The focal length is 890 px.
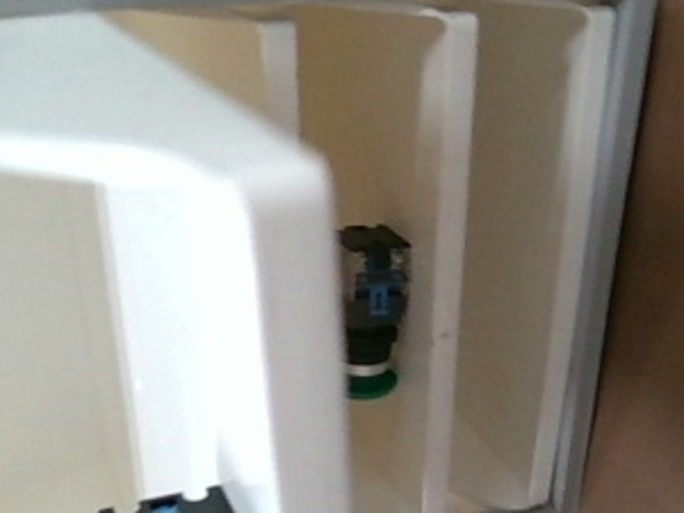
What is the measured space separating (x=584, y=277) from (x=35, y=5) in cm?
24.7

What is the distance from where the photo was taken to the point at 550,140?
388mm

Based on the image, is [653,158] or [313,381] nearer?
[313,381]

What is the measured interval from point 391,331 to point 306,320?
0.985 feet

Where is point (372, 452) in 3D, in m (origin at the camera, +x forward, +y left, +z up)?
(0.446, -0.016, -0.100)

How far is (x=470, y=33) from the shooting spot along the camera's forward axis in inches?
12.75

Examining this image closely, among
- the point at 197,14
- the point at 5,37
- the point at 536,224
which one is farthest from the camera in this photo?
the point at 536,224

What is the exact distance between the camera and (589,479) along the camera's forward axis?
435 mm

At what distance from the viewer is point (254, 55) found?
31.6 centimetres

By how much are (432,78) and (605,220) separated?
10.3cm

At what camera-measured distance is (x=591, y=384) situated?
41.7 cm

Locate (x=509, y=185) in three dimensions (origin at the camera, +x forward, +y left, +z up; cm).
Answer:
(41.1, -7.8, 3.3)

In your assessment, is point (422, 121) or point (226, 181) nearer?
point (226, 181)

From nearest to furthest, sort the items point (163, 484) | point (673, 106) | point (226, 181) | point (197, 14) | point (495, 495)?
1. point (226, 181)
2. point (197, 14)
3. point (673, 106)
4. point (163, 484)
5. point (495, 495)

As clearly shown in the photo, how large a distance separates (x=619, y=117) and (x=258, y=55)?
0.499 ft

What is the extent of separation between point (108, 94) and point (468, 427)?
0.362 meters

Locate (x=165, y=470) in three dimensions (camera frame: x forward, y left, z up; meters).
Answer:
(0.367, 0.073, -0.089)

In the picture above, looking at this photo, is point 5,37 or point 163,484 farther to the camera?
point 163,484

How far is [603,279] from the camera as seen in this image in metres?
0.395

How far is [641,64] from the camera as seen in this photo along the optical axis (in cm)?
35.9

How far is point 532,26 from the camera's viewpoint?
14.57 inches

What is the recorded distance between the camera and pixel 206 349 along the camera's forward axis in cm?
25.2

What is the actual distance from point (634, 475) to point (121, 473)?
24.4 cm
